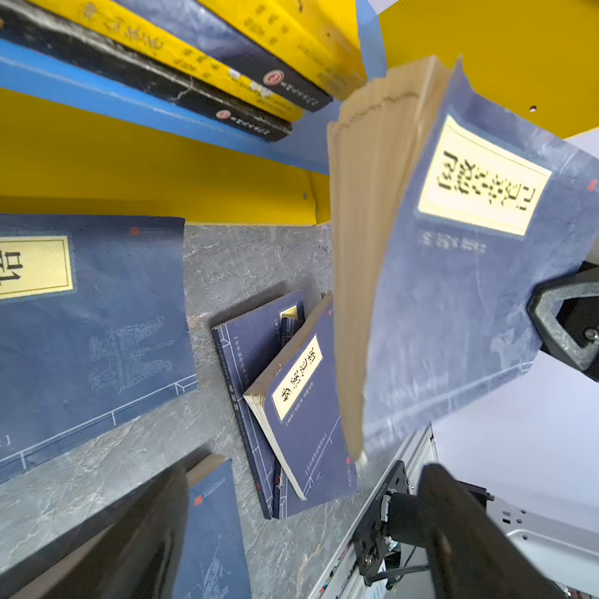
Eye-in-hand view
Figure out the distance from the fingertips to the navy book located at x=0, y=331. 7.0 inches
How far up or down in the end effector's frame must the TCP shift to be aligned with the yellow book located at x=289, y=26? up: 4.4 inches
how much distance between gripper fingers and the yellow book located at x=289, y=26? 5.1 inches
